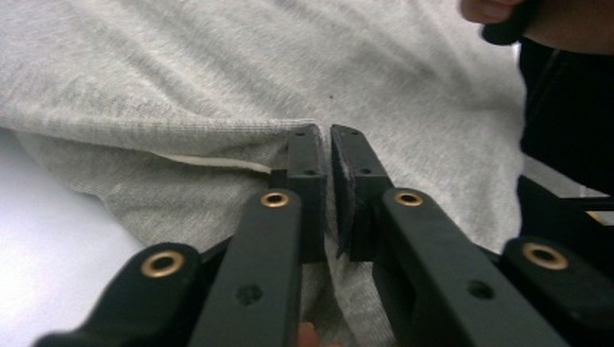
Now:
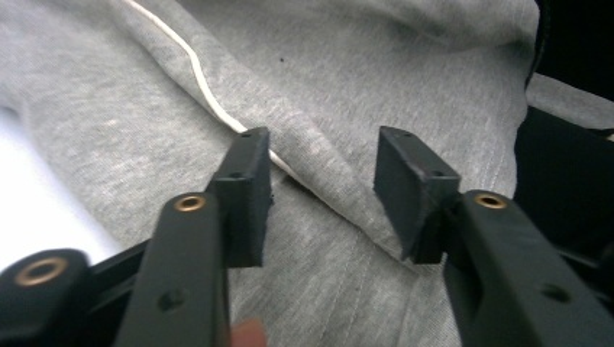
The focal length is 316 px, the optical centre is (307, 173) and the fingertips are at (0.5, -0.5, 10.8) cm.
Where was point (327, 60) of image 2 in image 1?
[367, 102]
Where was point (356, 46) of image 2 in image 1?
[389, 95]
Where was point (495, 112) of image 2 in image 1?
[505, 161]
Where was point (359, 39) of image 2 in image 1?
[391, 90]
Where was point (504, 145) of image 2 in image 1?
[511, 189]
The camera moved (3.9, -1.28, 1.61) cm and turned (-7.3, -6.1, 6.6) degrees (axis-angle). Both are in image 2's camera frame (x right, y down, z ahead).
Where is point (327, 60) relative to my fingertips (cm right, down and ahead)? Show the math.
In image 1: (367, 102)
Lens distortion: small
Corrected for the turn = (367, 102) rotated by (7.3, 6.1, -6.6) degrees = (394, 47)
Shift in x = 394 - 327 = 67 px
Pixels from centre = 394 - 307 = 87 px
Depth = (focal length · move right - pixels from centre · move ahead) / shift = (316 · 3.9 - 87 · 1.61) / 67 = (1232.4 - 140.07) / 67 = 1092.33 / 67 = 16.3 cm
Right of the camera = (x - centre x) · depth / focal length = (327 - 307) · 16.3 / 316 = 1.0 cm
Down from the camera = (y - centre y) · depth / focal length = (60 - 173) · 16.3 / 316 = -5.8 cm
Offset = (right, down, depth) - fingertips = (1.0, -5.8, 16.3) - (0.5, -0.5, 10.8) = (0.5, -5.3, 5.5) cm
Between the fingers? no
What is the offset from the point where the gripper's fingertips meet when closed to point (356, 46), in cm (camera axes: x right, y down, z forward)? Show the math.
In image 1: (389, 95)
Lens distortion: small
Corrected for the turn = (389, 95) rotated by (7.3, 6.1, -6.6) degrees = (418, 35)
Shift in x = 418 - 356 = 62 px
Pixels from centre = 418 - 307 = 111 px
Depth = (focal length · move right - pixels from centre · move ahead) / shift = (316 · 3.9 - 111 · 1.61) / 62 = (1232.4 - 178.71) / 62 = 1053.69 / 62 = 17.0 cm
Right of the camera = (x - centre x) · depth / focal length = (356 - 307) · 17.0 / 316 = 2.6 cm
Down from the camera = (y - centre y) · depth / focal length = (46 - 173) · 17.0 / 316 = -6.8 cm
Offset = (right, down, depth) - fingertips = (2.6, -6.8, 17.0) - (0.5, -0.5, 10.8) = (2.1, -6.3, 6.2) cm
Between the fingers? no
